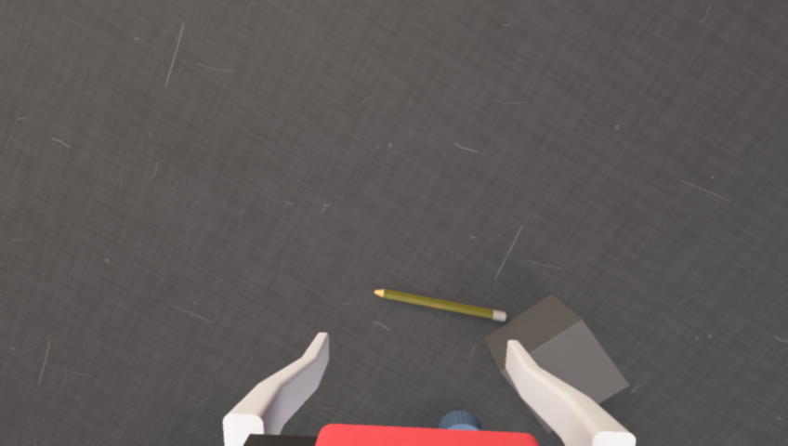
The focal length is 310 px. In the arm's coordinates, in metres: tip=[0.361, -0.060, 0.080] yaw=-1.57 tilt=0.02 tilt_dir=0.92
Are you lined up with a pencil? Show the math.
Pencil: at (441, 305)
Going straight down, the gripper lands at: (414, 304)
Offset right in the image ≈ 0.020 m
Offset up in the image ≈ 0.001 m
Image right, in the arm's axes = (cos(yaw), sin(yaw)) = (cos(-1.57), sin(-1.57)) = (0.001, -1.000)
Image up, in the arm's axes = (-sin(yaw), cos(yaw)) = (1.000, 0.001)
Move = offset right × image right + offset up × image up = 0.020 × (0.001, -1.000) + 0.001 × (1.000, 0.001) = (0.001, -0.020) m
Target = tip + move = (0.361, -0.060) + (0.001, -0.020) = (0.362, -0.080) m
Length of the move = √(0.001² + (-0.020)²) = 0.02002 m
Lined up (within 0.02 m)? 0.02002 ≥ 0.02, so no
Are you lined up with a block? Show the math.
Block: at (559, 350)
Going straight down, the gripper lands at: (414, 304)
Offset right in the image ≈ 0.088 m
Offset up in the image ≈ -0.010 m
Image right, in the arm's axes = (cos(yaw), sin(yaw)) = (cos(-1.57), sin(-1.57)) = (0.001, -1.000)
Image up, in the arm's axes = (-sin(yaw), cos(yaw)) = (1.000, 0.001)
Move = offset right × image right + offset up × image up = 0.088 × (0.001, -1.000) + (-0.010) × (1.000, 0.001) = (-0.010, -0.088) m
Target = tip + move = (0.361, -0.060) + (-0.010, -0.088) = (0.351, -0.148) m
Length of the move = √((-0.010)² + (-0.088)²) = 0.089 m
Lined up (within 0.02 m)? 0.089 ≥ 0.02, so no
